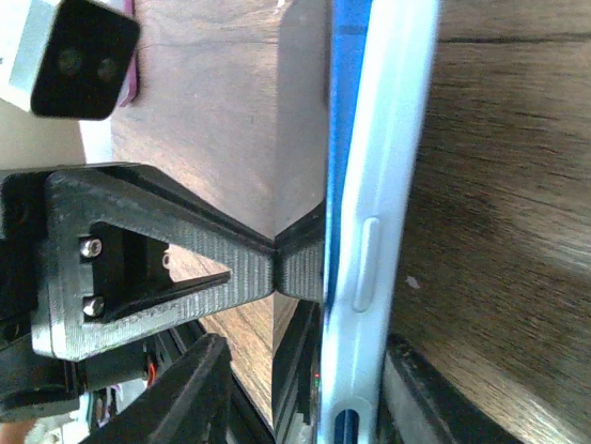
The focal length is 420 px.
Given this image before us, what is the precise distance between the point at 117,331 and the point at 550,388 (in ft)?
0.431

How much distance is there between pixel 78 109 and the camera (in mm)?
147

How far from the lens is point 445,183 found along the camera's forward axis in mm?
105

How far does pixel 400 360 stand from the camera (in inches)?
2.99

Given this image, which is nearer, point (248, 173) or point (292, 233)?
point (292, 233)

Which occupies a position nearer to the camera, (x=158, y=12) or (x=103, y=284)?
(x=103, y=284)

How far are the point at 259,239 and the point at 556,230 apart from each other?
3.63 inches

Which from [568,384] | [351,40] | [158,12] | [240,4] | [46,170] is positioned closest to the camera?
[351,40]

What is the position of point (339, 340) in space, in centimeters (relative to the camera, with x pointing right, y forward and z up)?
(0.8, 7.7, -2.2)

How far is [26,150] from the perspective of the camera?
15.7 cm

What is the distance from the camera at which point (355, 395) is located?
0.080 metres

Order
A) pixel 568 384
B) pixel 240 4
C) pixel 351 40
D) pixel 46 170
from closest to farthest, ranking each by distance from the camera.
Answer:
pixel 351 40
pixel 568 384
pixel 46 170
pixel 240 4

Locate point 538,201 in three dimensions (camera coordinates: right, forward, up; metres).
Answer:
(0.050, 0.085, 0.004)

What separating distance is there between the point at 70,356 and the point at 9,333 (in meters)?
0.022

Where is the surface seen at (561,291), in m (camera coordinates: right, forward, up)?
(0.053, 0.083, -0.014)

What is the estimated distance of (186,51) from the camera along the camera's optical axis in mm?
264

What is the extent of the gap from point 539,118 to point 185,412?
8.5 cm

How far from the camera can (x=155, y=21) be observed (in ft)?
1.059

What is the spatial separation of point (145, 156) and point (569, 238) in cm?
37.3

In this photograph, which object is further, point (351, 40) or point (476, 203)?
point (476, 203)

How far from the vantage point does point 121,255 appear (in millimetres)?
156

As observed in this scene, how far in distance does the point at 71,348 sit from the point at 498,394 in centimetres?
13.5

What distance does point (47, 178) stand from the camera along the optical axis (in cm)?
13.5
